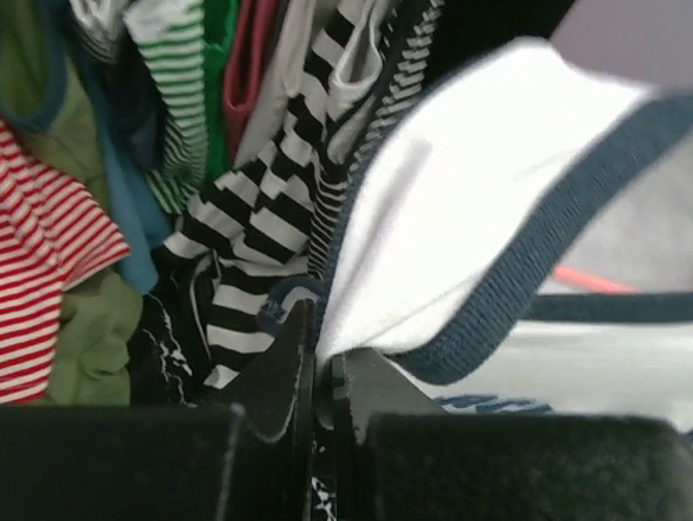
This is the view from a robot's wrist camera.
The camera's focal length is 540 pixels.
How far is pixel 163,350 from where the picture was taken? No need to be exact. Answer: Approximately 48 centimetres.
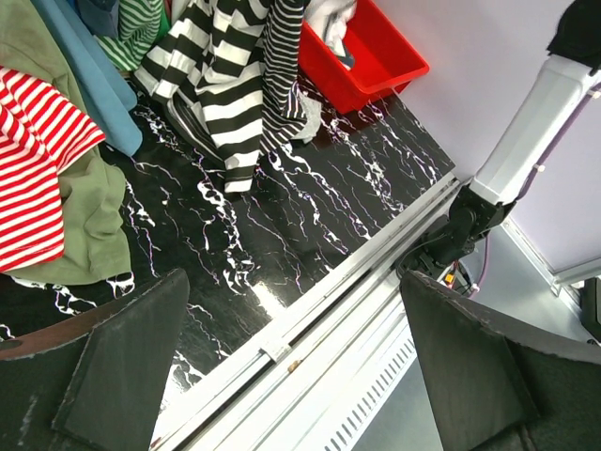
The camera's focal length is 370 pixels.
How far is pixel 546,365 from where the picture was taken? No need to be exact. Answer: Approximately 6 centimetres.
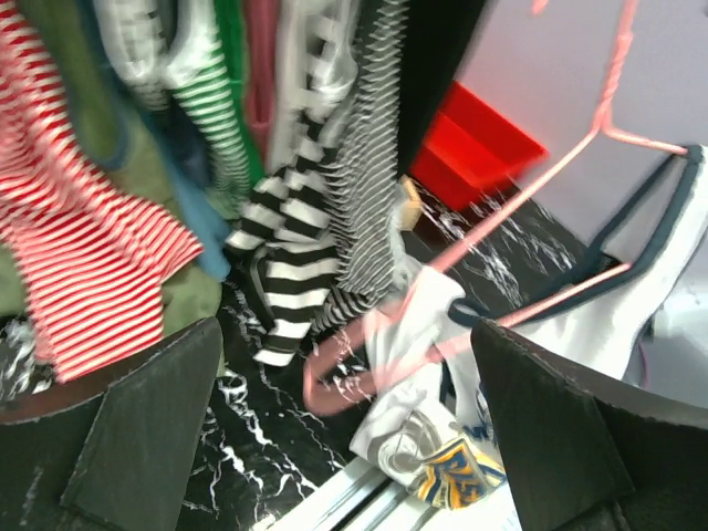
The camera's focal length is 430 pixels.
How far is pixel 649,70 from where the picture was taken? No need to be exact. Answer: Approximately 71 centimetres.
